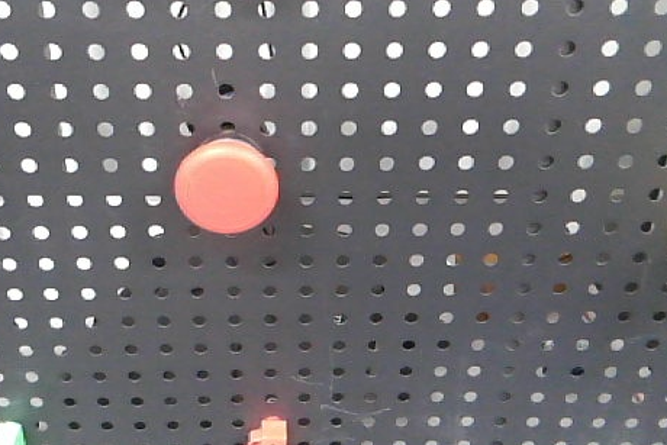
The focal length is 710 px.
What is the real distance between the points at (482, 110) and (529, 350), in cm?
12.6
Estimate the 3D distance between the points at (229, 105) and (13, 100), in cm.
8.2
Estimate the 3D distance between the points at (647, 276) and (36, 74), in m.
0.269
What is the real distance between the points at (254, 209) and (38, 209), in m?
0.094
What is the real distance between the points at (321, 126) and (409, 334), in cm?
11.2
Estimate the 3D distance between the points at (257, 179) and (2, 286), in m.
0.132
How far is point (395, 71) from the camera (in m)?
0.267
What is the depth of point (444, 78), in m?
0.269
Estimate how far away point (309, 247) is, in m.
0.302
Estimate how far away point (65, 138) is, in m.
0.279
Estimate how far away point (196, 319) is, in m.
0.319
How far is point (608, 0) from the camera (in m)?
0.257
